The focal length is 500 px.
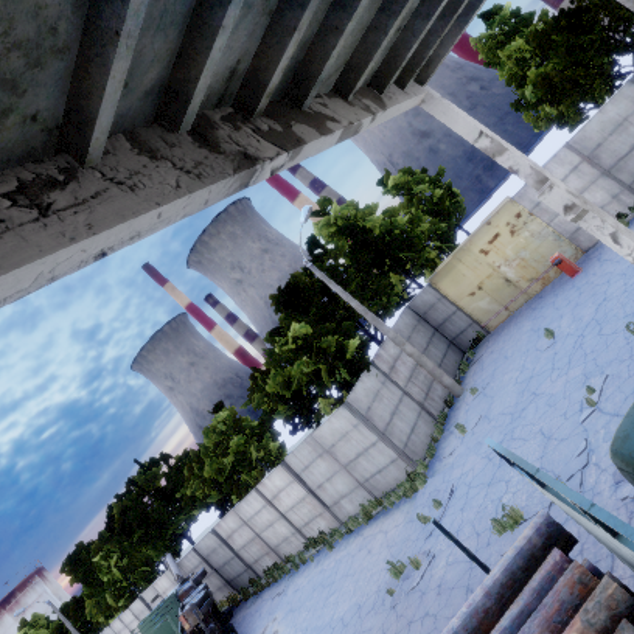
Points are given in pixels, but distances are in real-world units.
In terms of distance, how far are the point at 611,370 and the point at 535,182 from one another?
276 inches

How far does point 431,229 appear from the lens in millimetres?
35081

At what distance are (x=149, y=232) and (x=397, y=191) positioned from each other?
1543 inches

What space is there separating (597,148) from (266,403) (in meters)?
18.8

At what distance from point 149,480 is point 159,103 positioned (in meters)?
39.1

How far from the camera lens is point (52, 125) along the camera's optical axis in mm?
3013

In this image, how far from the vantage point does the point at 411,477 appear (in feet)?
66.5

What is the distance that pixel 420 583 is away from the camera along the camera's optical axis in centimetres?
1467

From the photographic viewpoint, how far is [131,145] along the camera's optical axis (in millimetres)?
3617

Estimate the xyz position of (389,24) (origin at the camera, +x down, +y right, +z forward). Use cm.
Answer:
(-372, 91, 597)

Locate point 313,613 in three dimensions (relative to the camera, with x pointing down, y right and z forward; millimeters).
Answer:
(10357, -308, 19563)

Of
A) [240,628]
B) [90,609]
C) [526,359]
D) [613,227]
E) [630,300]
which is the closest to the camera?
[613,227]

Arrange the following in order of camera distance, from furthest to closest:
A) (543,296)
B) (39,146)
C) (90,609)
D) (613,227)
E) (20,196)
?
(90,609), (543,296), (613,227), (39,146), (20,196)

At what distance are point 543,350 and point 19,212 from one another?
1865 cm

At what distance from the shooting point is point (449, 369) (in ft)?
83.8

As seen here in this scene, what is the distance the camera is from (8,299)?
2.62 m

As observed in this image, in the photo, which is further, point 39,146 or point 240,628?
point 240,628

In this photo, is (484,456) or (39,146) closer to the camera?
(39,146)

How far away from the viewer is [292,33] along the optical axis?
432 centimetres

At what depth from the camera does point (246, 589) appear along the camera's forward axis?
29429 millimetres

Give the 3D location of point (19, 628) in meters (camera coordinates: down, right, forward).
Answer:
(38.76, -37.93, 65.10)

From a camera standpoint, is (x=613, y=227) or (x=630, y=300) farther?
(x=630, y=300)

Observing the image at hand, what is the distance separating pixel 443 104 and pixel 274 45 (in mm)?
5709
